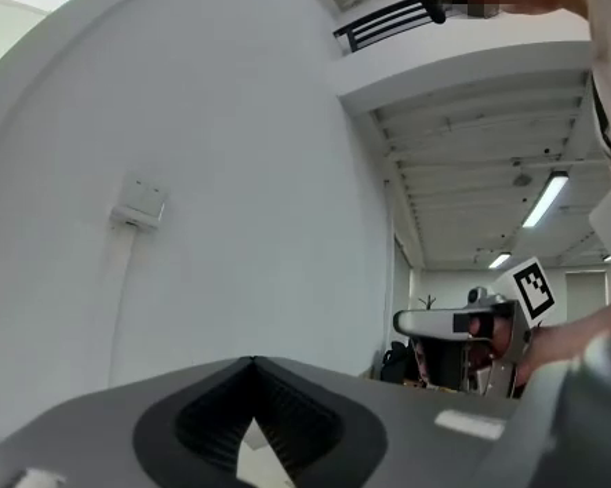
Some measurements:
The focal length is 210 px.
nearest to cam (the spot at pixel (346, 101)|the spot at pixel (384, 173)): The spot at pixel (346, 101).
the spot at pixel (282, 346) distance from viewpoint: 576 millimeters.
the spot at pixel (229, 201) distance from viewpoint: 468 millimeters.
